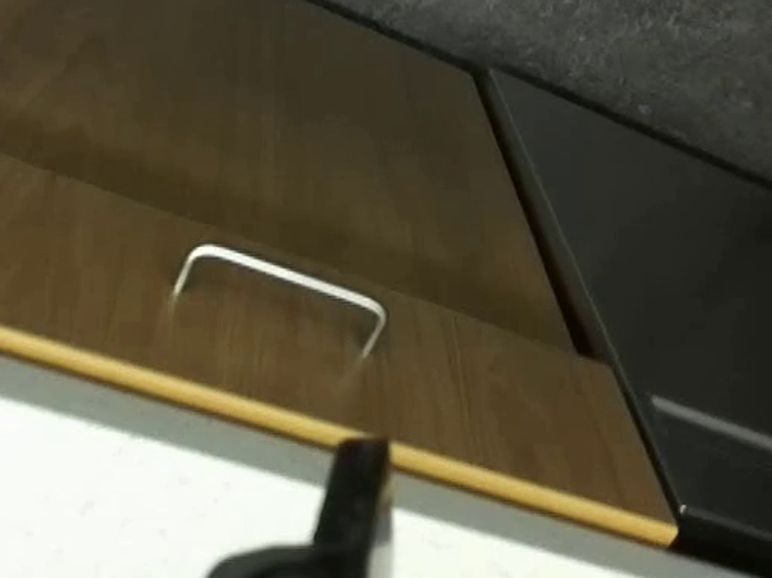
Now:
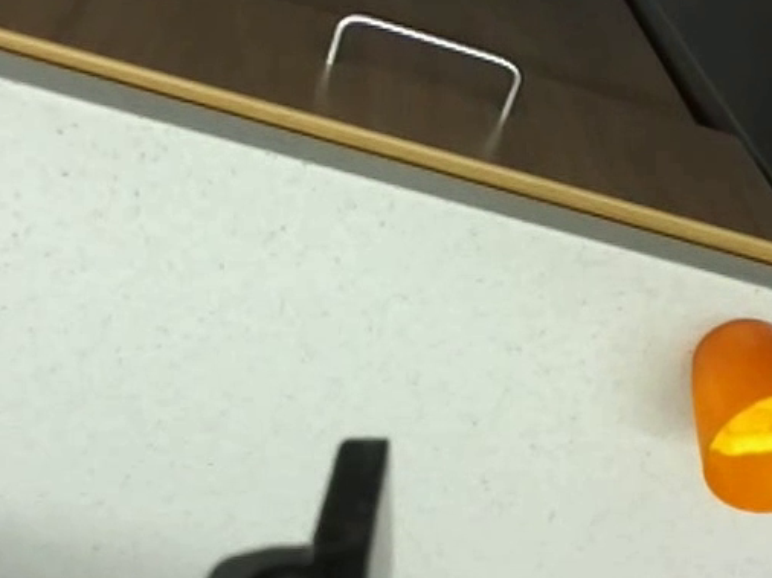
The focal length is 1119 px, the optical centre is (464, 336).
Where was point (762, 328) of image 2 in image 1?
out of view
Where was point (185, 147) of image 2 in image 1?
out of view
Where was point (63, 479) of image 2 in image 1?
out of view
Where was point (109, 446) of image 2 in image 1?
out of view
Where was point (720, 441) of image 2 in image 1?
out of view
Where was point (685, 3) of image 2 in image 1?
[567, 177]
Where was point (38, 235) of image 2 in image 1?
out of view
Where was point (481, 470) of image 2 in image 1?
out of view
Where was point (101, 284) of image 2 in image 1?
out of view
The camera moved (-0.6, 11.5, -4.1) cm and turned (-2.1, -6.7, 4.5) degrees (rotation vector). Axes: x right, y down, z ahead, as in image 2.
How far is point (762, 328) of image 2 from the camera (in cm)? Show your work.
Same point in image 1: out of view, so can't triangulate
Depth by eye ≈ 59.2 cm
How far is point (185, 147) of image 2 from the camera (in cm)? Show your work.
Same point in image 1: out of view, so can't triangulate
Depth by eye ≈ 51.6 cm
